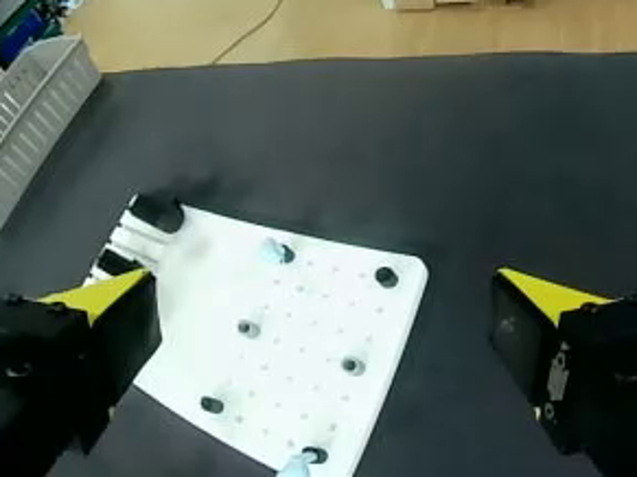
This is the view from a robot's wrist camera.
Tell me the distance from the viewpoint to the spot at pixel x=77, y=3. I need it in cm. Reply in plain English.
Roughly 354.6 cm from the viewpoint.
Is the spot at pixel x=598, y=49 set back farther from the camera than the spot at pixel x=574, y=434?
Yes
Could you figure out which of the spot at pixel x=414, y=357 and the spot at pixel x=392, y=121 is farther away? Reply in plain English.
The spot at pixel x=392, y=121 is deeper.
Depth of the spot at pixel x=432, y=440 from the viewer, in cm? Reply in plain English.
Maybe 24.0 cm.
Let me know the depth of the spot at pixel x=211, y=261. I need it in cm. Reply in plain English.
Around 36.4 cm.
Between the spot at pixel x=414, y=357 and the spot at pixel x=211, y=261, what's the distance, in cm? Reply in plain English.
Roughly 17.8 cm.
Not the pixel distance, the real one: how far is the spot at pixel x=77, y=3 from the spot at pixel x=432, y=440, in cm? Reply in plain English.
Just about 463.4 cm.
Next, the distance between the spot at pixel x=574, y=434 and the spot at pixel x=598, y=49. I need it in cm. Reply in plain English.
They're about 147.4 cm apart.
